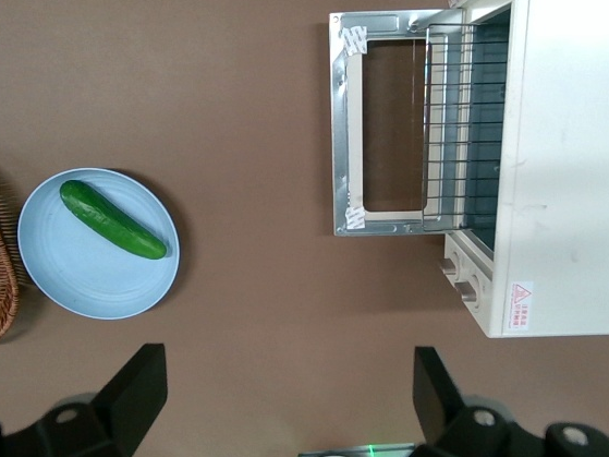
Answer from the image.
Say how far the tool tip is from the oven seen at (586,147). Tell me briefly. Approximately 35.6cm.
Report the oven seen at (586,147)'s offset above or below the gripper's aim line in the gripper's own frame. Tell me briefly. It's 7.4cm up.
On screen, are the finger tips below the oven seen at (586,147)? Yes.
